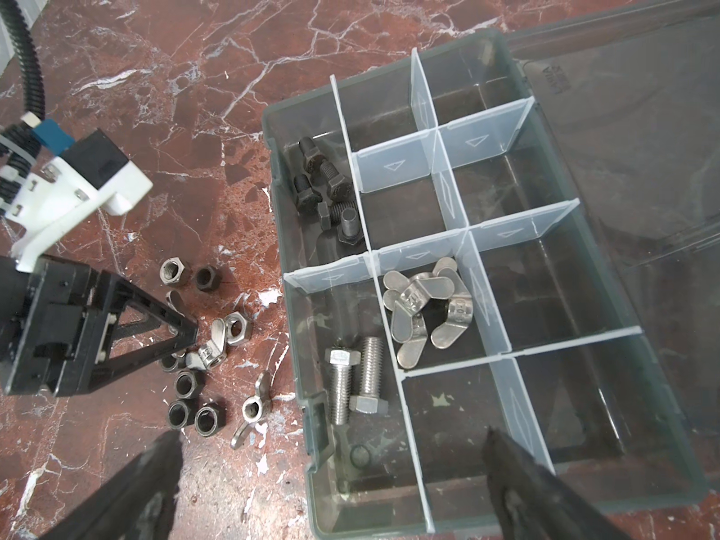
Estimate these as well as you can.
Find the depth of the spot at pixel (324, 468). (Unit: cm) about 20.3 centimetres
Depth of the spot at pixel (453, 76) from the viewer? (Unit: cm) about 27.3 centimetres
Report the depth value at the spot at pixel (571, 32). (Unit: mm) about 277 millimetres
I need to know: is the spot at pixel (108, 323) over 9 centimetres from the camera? yes
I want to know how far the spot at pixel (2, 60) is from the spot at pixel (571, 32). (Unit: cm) about 81.4 centimetres
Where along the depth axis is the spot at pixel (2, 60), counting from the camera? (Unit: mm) about 455 millimetres
